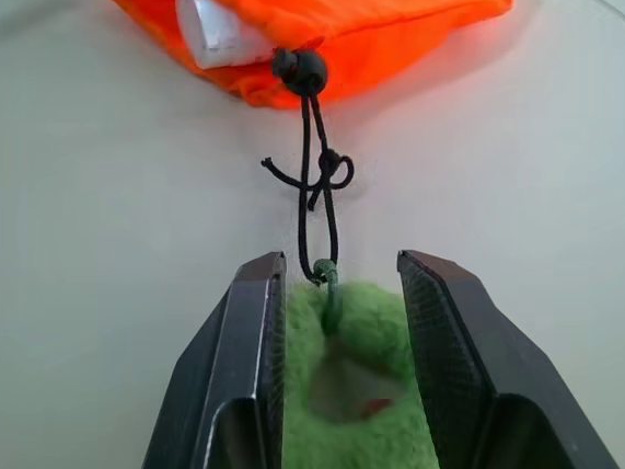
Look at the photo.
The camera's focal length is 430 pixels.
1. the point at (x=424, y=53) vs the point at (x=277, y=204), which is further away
point at (x=424, y=53)
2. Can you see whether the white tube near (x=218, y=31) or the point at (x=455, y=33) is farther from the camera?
point at (x=455, y=33)
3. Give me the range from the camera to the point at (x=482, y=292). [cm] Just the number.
7.4
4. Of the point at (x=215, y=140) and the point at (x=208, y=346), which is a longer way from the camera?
point at (x=215, y=140)
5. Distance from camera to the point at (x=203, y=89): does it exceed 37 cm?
nope
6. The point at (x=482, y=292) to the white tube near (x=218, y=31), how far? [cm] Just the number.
14.2
